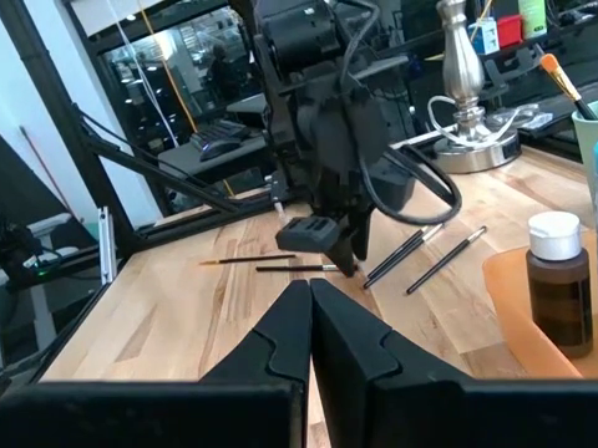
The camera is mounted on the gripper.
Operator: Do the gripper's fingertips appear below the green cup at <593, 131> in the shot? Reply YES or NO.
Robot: YES
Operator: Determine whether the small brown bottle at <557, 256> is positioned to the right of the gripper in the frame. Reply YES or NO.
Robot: YES
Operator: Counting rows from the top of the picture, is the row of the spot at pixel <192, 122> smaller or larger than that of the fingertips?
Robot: smaller
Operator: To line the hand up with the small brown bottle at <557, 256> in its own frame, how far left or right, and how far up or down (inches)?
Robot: right 6.4 in / down 2.0 in
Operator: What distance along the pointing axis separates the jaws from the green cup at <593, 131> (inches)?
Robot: 10.7 in
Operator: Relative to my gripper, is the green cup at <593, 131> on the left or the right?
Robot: right
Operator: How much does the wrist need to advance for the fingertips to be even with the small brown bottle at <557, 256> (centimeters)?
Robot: 12.8 cm
